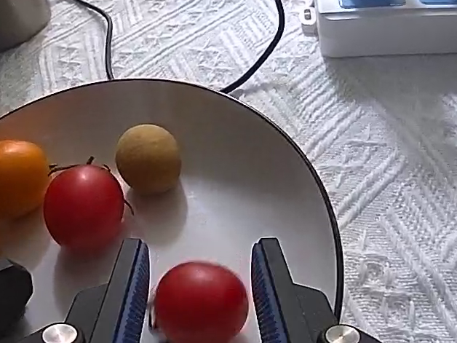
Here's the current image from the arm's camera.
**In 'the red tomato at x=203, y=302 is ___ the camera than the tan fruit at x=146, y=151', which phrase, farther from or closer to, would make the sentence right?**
Closer to

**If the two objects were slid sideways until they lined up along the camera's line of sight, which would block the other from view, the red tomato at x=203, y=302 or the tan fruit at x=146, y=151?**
The red tomato

